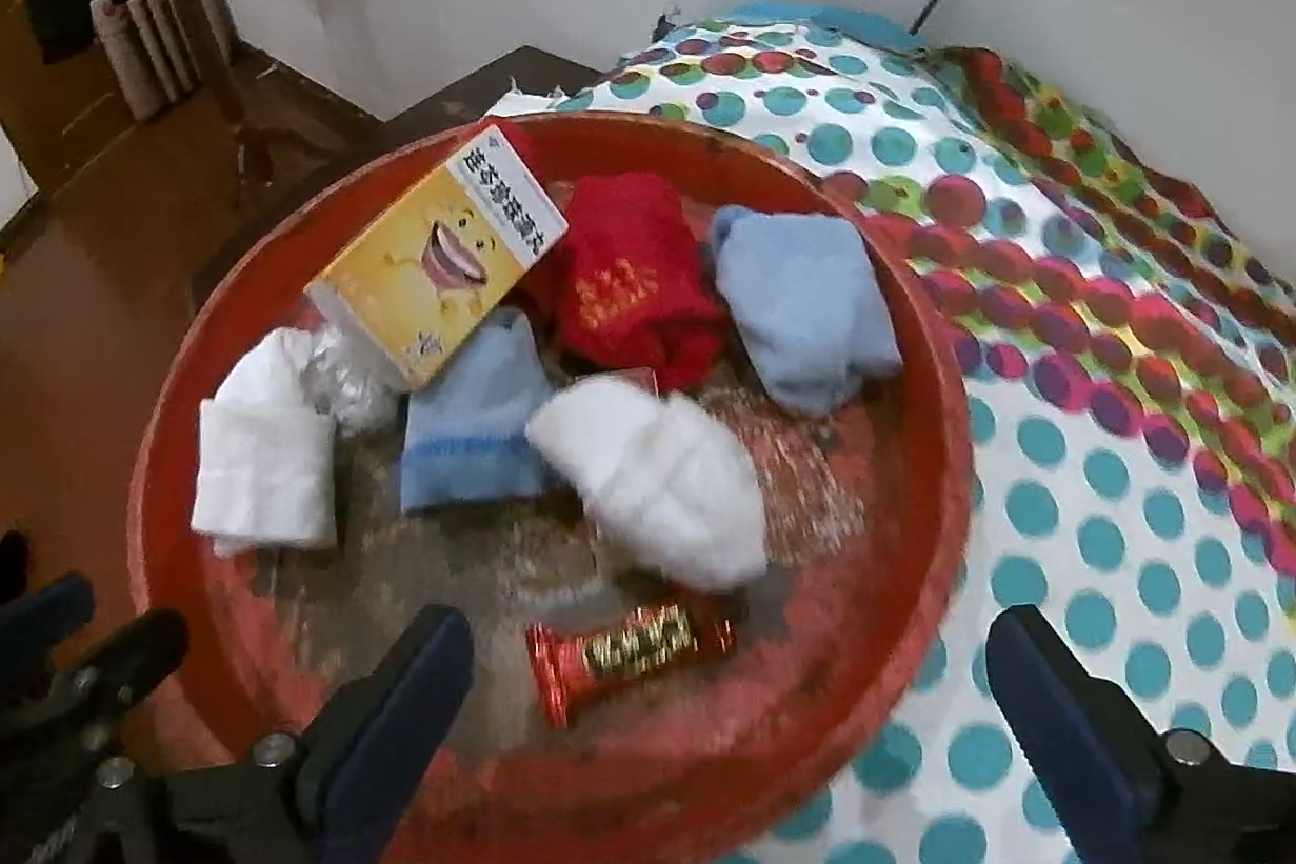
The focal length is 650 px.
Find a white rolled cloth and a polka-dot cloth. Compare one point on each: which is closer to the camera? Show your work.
White rolled cloth: at (660, 483), depth ≈ 16.5 cm
Polka-dot cloth: at (1155, 609), depth ≈ 21.8 cm
Compare the depths: 16.5 < 21.8
Closer to the camera: white rolled cloth
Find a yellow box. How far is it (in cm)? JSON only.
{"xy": [439, 262], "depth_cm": 19.3}
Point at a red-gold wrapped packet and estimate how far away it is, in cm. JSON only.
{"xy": [629, 651], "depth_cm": 18.9}
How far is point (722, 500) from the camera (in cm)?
16.7
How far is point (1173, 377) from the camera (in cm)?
27.0
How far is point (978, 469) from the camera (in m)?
0.248
